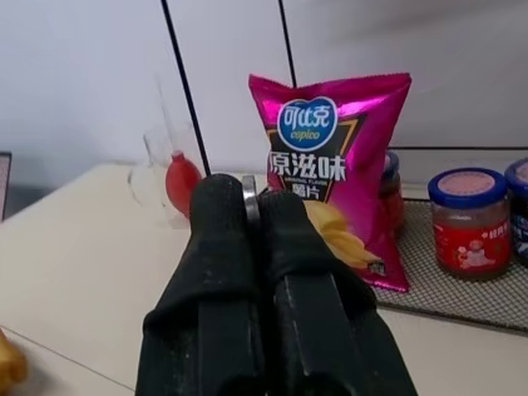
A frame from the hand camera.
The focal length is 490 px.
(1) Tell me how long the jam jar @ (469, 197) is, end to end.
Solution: About 100 millimeters
